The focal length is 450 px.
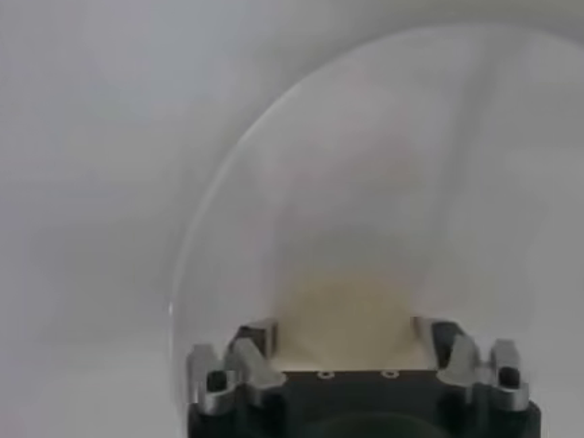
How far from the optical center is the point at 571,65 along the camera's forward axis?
211 mm

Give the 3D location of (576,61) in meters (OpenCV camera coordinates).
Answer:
(0.142, -0.079, 0.211)

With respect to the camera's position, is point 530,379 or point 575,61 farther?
point 530,379

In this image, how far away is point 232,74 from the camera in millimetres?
234

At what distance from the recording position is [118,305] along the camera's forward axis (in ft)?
0.77

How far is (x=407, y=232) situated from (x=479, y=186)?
46 mm

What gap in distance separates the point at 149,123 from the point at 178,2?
0.06 m

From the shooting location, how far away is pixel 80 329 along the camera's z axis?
0.23 m

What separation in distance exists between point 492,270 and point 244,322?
0.14 m

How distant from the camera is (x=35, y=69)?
0.764ft

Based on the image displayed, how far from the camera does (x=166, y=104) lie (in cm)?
23.4

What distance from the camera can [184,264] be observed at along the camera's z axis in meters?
0.22

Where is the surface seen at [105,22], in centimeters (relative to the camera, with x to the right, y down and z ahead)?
(-9.3, -9.9, 23.3)

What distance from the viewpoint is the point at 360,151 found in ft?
0.74

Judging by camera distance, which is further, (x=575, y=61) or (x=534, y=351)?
(x=534, y=351)

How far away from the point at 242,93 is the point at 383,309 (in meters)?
0.14

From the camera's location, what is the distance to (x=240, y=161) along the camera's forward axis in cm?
22.1

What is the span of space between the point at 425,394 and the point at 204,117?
169 mm

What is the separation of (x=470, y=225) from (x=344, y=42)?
119mm

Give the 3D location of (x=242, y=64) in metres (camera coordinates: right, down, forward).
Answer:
(-0.025, -0.080, 0.234)
